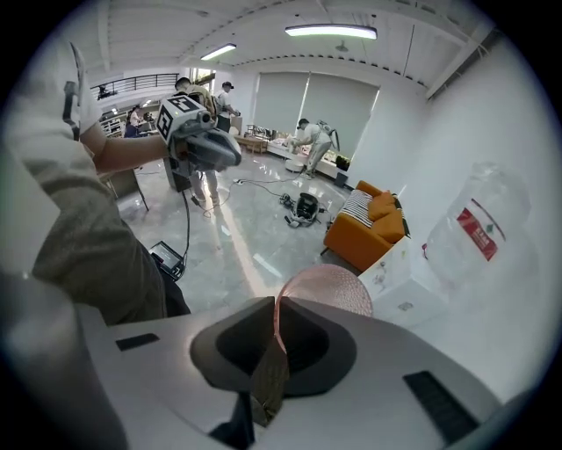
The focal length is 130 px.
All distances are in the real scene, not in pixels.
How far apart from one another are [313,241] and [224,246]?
3.390 ft

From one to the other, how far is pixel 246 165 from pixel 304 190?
4.828 ft

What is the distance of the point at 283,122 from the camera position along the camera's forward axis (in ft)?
10.323

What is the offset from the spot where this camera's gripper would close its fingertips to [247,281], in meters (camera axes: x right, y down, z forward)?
(-0.262, 0.386, 0.991)

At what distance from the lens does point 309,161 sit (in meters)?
2.801

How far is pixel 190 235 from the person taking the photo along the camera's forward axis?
1.292m

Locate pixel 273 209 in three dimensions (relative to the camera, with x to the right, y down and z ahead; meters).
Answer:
(-0.068, -0.303, 1.877)

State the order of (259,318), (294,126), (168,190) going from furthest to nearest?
(294,126) → (168,190) → (259,318)

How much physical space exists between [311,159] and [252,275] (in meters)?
2.742

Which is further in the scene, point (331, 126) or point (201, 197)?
point (331, 126)

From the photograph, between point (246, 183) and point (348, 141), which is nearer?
point (246, 183)

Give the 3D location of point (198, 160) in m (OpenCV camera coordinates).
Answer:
(-0.158, -0.139, 0.221)

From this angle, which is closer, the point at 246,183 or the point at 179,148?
the point at 179,148

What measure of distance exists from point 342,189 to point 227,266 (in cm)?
311.1

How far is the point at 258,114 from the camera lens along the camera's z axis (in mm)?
3335

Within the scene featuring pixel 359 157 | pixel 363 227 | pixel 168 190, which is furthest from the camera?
pixel 359 157

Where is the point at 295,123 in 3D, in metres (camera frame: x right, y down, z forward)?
(0.464, -2.896, 3.000)

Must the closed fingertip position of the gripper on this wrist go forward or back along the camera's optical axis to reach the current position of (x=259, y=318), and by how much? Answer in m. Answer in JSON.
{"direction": "back", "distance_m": 0.021}

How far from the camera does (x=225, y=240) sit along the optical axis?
1.352 metres

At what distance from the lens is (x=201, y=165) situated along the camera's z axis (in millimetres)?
234

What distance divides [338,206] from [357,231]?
4.682 feet

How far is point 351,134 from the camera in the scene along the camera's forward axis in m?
2.443

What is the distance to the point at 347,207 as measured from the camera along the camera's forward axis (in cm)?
158.0

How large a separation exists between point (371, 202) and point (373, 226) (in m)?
0.640

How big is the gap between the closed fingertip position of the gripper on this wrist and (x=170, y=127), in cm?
29.8

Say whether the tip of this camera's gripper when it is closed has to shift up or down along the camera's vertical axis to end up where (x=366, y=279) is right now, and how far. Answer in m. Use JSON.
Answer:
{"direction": "down", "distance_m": 0.239}

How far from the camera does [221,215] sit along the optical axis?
1.597 meters
